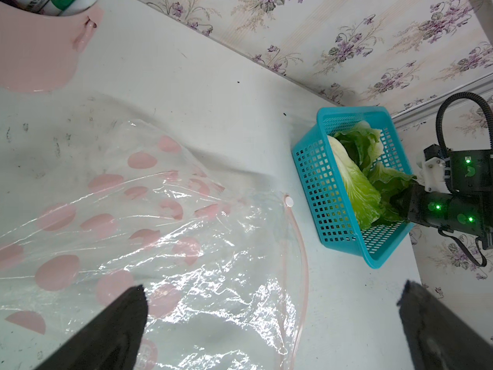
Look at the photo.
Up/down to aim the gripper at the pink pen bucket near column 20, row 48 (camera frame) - Up
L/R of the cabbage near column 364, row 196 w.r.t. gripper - Right
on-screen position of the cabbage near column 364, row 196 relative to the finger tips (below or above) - Above
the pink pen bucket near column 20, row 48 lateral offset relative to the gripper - Left: 8.2 in
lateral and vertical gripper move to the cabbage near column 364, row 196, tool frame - Right: 6.5 in, down: 8.0 in
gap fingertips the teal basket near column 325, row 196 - 15.1 in
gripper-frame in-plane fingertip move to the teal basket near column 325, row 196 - Right: 3.5 in, down: 7.6 in
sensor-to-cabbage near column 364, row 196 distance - 19.1 in
